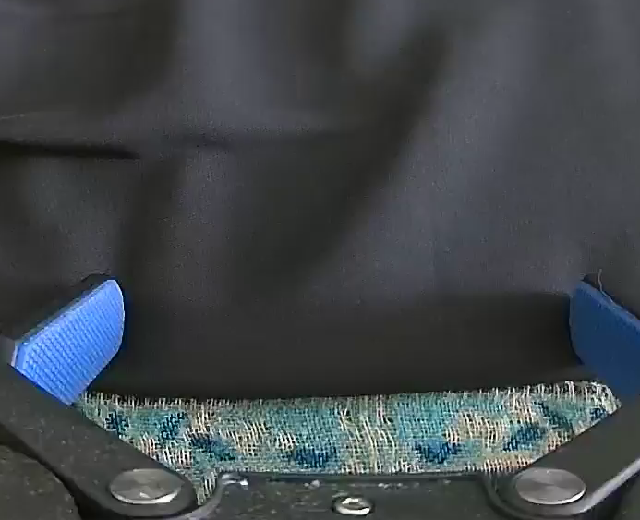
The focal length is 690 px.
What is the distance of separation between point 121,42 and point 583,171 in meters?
0.14

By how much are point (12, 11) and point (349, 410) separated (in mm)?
161

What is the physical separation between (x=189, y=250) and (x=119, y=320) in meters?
0.03

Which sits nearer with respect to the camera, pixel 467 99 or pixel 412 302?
pixel 412 302

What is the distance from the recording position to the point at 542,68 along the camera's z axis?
17.9 centimetres

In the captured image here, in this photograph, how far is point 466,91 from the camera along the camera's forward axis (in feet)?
0.58

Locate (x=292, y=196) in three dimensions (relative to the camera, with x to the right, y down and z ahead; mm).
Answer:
(-7, -15, 167)

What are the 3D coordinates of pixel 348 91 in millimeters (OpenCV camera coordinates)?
(8, -45, 179)

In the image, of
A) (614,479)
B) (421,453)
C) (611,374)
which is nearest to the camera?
(614,479)

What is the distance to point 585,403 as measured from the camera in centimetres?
15.1

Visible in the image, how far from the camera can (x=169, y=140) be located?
174 mm

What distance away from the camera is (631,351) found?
113mm

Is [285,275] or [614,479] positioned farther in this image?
[285,275]

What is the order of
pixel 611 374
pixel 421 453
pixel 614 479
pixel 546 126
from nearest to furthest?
pixel 614 479 → pixel 611 374 → pixel 421 453 → pixel 546 126

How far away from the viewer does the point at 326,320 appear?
0.15 m

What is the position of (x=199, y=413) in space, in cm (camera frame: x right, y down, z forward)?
(-2.8, 3.6, 15.5)

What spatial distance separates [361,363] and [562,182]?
67mm

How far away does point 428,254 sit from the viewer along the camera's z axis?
15.9cm

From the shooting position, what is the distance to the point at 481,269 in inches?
6.18

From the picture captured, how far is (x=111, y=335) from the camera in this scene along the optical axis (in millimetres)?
139

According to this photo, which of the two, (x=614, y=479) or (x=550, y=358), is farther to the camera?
(x=550, y=358)

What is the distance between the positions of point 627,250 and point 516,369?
41mm

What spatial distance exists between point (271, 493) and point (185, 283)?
0.10 m
